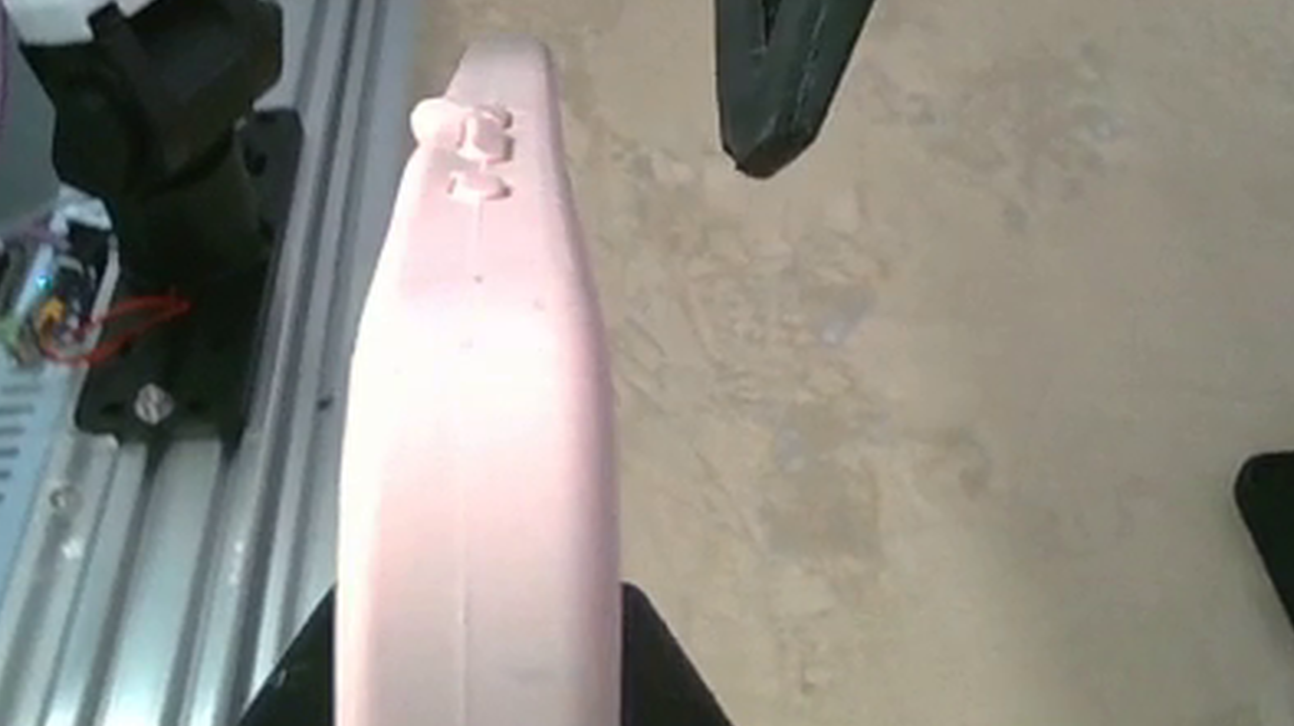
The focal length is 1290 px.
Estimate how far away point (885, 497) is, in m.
0.45
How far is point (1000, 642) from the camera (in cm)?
40.9
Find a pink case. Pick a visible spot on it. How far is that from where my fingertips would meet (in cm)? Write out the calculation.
Where the fingertips would meet: at (495, 657), depth ≈ 9.6 cm
Pink case: at (474, 619), depth ≈ 5.1 cm
Ahead = object depth - fingertip depth = 5.1 - 9.6 = -4.5 cm
Right of the fingertips ≈ -0.1 cm
Down from the fingertips ≈ -1.7 cm
Distance = √(ahead² + right² + down²) = √((-4.5)² + (-0.1)² + (-1.7)²) = 4.8 cm
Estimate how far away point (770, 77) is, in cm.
16.0
